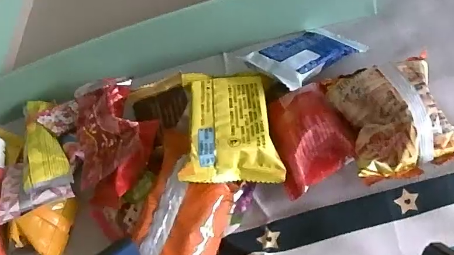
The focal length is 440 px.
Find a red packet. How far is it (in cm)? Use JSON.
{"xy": [312, 135], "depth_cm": 26.5}
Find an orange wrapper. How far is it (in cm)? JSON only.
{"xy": [191, 252], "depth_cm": 25.2}
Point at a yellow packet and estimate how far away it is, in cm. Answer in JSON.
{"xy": [233, 129], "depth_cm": 26.9}
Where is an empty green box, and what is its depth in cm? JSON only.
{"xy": [168, 30], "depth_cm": 32.9}
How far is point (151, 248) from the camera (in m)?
0.25
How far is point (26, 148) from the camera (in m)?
0.31
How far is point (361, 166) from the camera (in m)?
0.25
